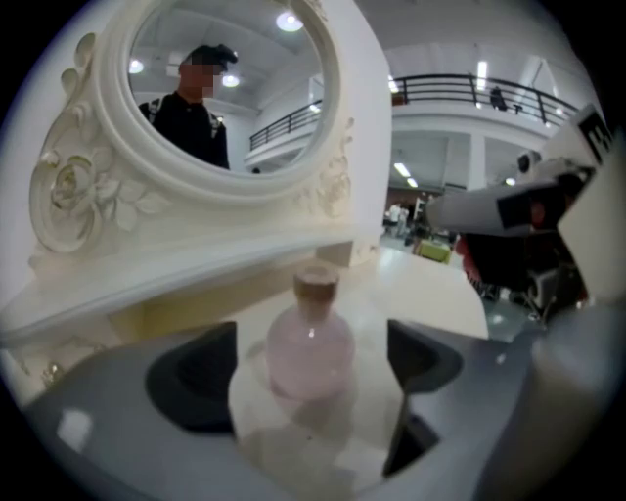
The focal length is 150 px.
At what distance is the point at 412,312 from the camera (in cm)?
19.6

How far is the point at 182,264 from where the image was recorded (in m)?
0.110

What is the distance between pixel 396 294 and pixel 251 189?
1.008ft

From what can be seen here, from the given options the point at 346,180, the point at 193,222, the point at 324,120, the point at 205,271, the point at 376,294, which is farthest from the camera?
the point at 346,180

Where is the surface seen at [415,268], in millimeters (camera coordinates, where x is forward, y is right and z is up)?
(360, 281, -46)

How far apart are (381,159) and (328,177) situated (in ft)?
1.607

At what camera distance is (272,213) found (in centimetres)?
26.7

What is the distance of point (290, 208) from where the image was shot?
11.51 inches

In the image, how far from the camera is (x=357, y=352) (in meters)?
0.136

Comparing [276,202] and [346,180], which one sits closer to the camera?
[276,202]

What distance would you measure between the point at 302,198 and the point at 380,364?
31.0 cm

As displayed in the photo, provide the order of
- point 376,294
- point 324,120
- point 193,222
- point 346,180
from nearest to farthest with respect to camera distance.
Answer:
point 193,222 → point 376,294 → point 324,120 → point 346,180

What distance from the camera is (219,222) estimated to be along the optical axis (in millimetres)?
202

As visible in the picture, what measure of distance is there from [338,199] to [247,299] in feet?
1.091

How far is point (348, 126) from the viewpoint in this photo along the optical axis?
0.334m

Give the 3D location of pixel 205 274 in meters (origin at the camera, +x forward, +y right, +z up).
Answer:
(0.111, -0.093, -0.020)

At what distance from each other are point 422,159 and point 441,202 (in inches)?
175.59

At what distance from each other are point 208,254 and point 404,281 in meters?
0.351

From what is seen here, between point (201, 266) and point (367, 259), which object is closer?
point (201, 266)

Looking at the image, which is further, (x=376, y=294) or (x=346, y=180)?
(x=346, y=180)

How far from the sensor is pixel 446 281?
0.297m

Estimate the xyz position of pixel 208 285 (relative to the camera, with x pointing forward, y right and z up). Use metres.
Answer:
(0.206, -0.168, -0.054)

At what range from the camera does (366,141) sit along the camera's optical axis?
0.442 metres
